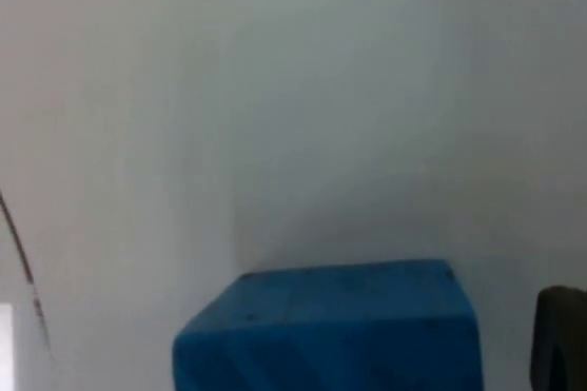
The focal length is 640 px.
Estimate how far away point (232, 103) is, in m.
0.158
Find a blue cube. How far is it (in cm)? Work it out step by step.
Position in the image: (383, 328)
Endpoints: (186, 327), (477, 327)
Apparent size = 477 - 186 = 291 px
True size: about 4.9 cm
Depth = focal length * true size / apparent size = 640 * 4.9 / 291 = 10.8 cm
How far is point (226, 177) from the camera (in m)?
0.158
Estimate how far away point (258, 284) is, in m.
0.142
